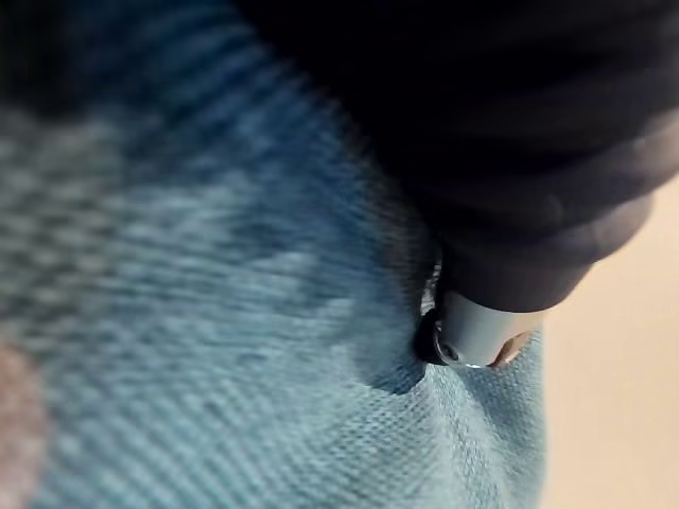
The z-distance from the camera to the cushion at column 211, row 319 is 6.6 cm.
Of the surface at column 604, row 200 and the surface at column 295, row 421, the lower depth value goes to the surface at column 604, row 200.
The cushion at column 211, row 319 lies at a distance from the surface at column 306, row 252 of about 2.6 cm.
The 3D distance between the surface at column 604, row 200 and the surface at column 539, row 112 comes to 2.2 cm.
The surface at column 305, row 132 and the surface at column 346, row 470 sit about 9.7 cm from each other.
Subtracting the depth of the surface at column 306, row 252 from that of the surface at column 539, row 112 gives -2.3 cm.
